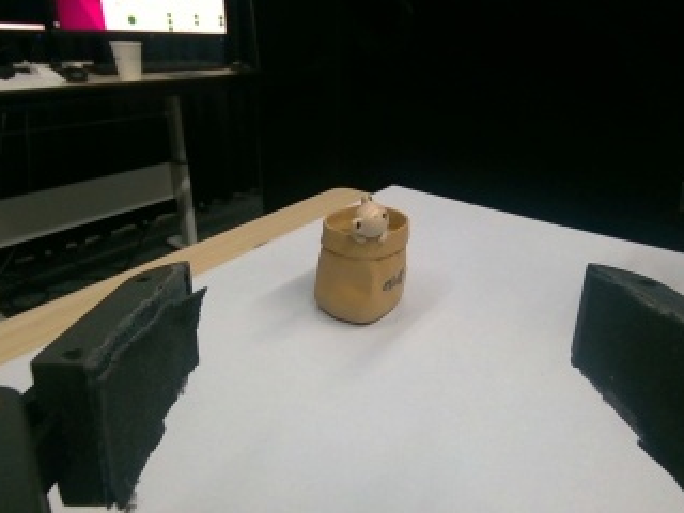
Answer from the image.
**Question:** What's the depth to the spot at pixel 112,172?
(A) 3.05 metres
(B) 1.69 metres
(C) 0.94 metres
**Answer:** B

**Question:** From where the camera sits, does the spot at pixel 358,291 lie nearer than the spot at pixel 142,210?
(A) Yes
(B) No
**Answer:** A

**Question:** Measure how much further back the spot at pixel 39,259 is relative to the spot at pixel 270,146.
(A) 0.34 metres
(B) 0.16 metres
**Answer:** A

**Question:** Which sits closer to the camera, the tan pouch-shaped cup at 362,274 or the spot at pixel 244,167, in this frame?
(A) the tan pouch-shaped cup at 362,274
(B) the spot at pixel 244,167
**Answer:** A

**Question:** Give the depth of the spot at pixel 296,150 relative to the camera.
(A) 1.41 metres
(B) 0.85 metres
**Answer:** A

